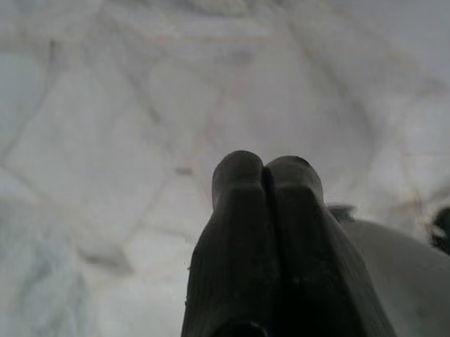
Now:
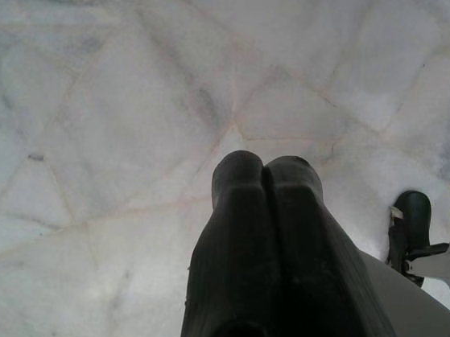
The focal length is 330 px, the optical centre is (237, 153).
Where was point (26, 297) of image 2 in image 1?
[173, 311]
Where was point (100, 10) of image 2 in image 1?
[250, 23]
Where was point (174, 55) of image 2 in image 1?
[327, 68]
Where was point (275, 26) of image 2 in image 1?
[430, 39]
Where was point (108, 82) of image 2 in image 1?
[258, 95]
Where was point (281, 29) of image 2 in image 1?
[436, 41]
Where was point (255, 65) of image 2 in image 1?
[410, 78]
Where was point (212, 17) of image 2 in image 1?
[365, 29]
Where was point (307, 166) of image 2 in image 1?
on the gripper
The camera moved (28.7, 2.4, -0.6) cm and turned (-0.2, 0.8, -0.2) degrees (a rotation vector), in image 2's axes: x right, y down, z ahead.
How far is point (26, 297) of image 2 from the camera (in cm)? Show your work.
In image 1: (173, 311)
Lens distortion: small
With the camera's turn undone = (173, 311) rotated by (0.2, -0.8, 0.2) degrees = (168, 310)
Parallax in x = 168 - 26 = 142 px
Pixels from centre = 168 - 237 = -69 px
Depth = (focal length * move right - pixels from centre * move ahead) / parallax = (330 * 28.7 - (-69) * (-0.6)) / 142 = (9471 - 41.4) / 142 = 9429.6 / 142 = 66.4 cm
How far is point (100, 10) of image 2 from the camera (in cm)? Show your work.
In image 1: (250, 23)
Lens distortion: small
With the camera's turn undone = (250, 23) rotated by (0.2, -0.8, 0.2) degrees = (246, 22)
Parallax in x = 246 - 100 = 146 px
Pixels from centre = 246 - 237 = 9 px
Depth = (focal length * move right - pixels from centre * move ahead) / parallax = (330 * 28.7 - 9 * (-0.6)) / 146 = (9471 - (-5.4)) / 146 = 9476.4 / 146 = 64.9 cm
